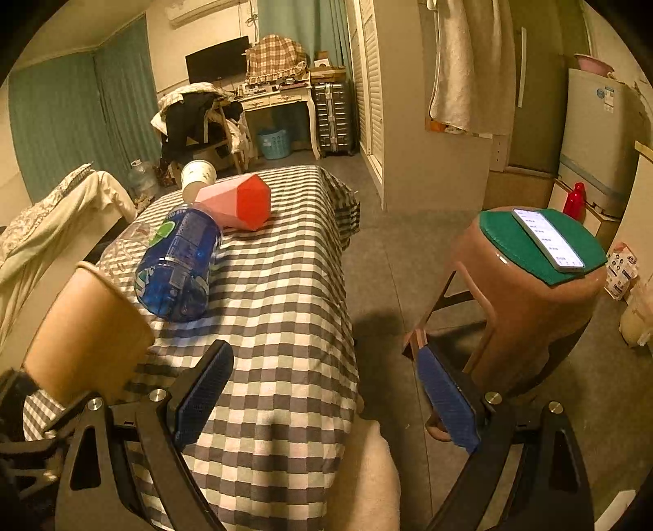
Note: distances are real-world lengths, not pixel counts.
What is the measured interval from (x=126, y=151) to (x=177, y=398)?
387.4cm

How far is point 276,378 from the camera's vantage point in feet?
0.472

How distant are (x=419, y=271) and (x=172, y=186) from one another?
8.430 ft

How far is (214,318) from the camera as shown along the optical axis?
18.8cm

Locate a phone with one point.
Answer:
(547, 239)

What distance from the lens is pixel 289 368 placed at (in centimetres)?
15.0

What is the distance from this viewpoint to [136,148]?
7.610 feet

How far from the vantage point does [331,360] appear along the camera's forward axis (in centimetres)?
16.8

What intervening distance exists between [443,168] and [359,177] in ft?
2.392

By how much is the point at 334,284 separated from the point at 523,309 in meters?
0.255

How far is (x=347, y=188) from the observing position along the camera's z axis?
0.521m

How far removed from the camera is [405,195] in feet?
3.957

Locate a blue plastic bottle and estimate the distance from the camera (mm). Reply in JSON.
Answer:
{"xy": [179, 266], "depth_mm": 160}

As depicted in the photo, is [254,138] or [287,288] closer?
[287,288]

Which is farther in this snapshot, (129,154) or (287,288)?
(129,154)

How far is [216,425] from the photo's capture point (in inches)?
4.81

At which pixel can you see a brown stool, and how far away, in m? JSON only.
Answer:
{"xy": [522, 294], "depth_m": 0.255}

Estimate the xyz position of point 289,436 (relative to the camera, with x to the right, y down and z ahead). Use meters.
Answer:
(-0.020, 0.089, 0.117)

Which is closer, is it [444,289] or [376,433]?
[376,433]

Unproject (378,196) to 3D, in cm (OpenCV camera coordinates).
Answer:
(31.2, -46.3, 144.1)
